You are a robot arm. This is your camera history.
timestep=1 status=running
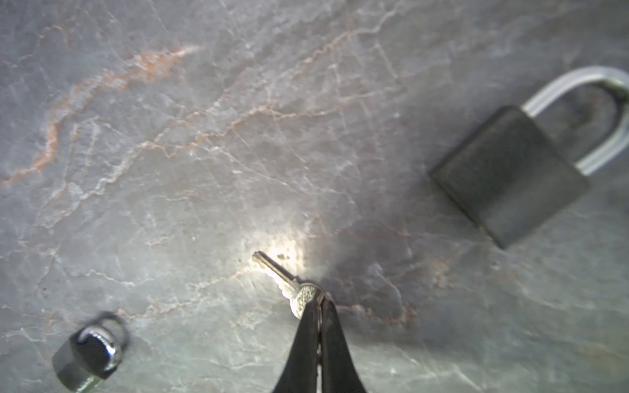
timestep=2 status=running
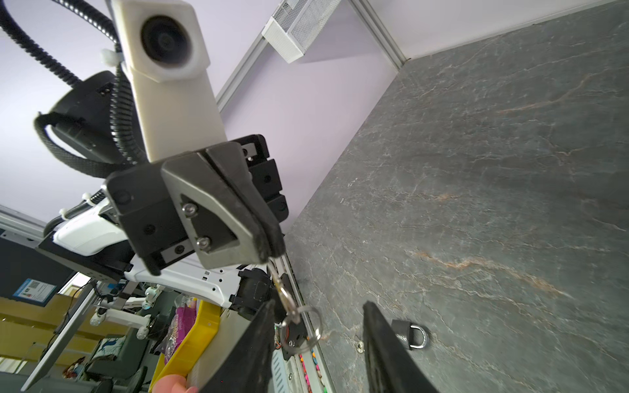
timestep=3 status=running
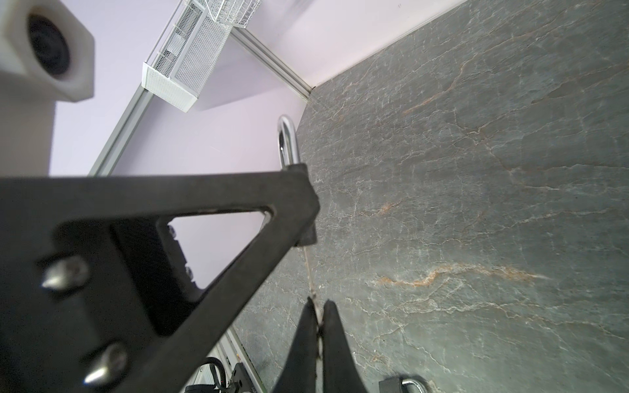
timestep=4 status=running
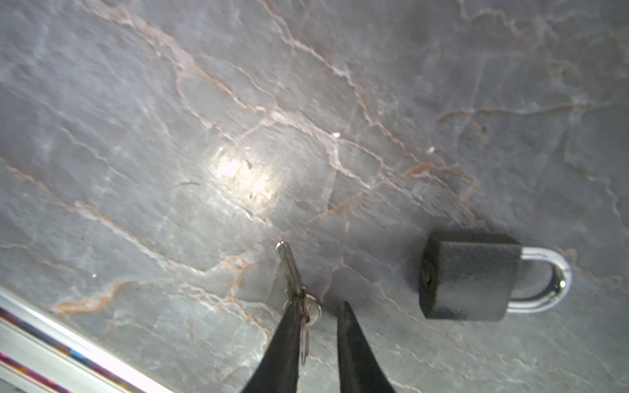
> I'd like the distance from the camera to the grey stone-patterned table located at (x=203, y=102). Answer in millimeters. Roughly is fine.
78 millimeters
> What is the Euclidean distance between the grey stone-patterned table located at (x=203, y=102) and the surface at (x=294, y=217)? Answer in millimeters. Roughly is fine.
51 millimeters
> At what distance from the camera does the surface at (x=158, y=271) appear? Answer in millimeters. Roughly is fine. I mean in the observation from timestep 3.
92 millimeters
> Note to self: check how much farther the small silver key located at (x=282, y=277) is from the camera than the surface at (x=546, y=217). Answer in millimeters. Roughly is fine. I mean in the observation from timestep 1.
34 millimeters
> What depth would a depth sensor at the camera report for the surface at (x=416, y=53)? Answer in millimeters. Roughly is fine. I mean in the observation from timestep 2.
717 millimeters
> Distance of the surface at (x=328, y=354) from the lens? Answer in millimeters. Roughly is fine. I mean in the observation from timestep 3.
66 millimeters
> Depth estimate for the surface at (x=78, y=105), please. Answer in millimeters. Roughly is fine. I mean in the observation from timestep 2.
157 millimeters
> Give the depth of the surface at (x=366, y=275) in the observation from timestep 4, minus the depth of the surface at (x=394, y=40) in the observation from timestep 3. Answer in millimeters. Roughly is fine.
-404 millimeters
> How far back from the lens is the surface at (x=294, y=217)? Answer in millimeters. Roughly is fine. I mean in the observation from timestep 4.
88 millimeters
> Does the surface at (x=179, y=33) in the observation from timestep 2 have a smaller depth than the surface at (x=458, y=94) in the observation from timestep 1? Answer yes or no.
no
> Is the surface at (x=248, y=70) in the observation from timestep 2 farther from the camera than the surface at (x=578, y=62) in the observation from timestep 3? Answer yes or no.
yes
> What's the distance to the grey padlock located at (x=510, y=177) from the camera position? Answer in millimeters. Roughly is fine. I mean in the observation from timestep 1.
65 millimeters
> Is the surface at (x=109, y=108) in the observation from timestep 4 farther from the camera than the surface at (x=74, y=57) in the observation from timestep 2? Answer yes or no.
no
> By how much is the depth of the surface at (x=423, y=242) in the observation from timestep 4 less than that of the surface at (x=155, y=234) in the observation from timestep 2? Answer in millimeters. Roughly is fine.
48 millimeters
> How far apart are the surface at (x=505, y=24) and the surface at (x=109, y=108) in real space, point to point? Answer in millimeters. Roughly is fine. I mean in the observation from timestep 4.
135 millimeters
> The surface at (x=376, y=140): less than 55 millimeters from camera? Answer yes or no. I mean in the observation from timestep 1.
no
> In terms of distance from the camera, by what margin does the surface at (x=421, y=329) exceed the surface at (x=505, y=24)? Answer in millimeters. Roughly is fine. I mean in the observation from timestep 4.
32 millimeters
